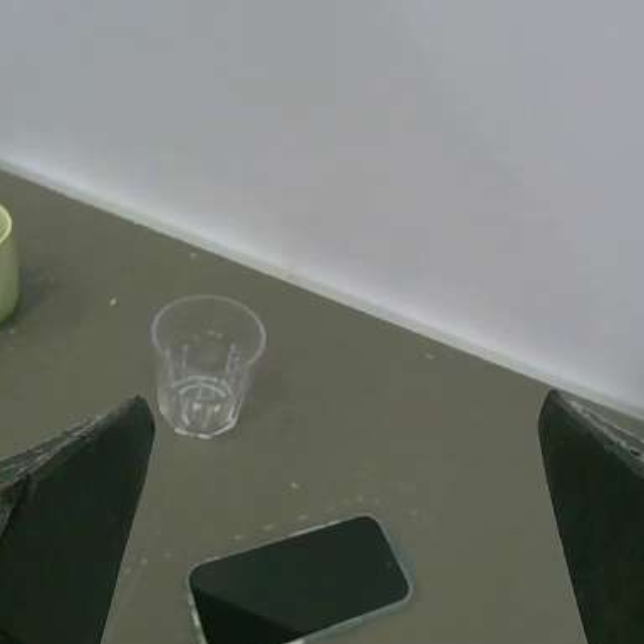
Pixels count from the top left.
Camera-to-dark phone range? Give it in centimetres. Number only. 46.0
Is the dark phone small enough across to fit a 10 centimeters opening? yes
What is the real-world size of the dark phone at its longest? Give it in centimetres. Number only. 14.7
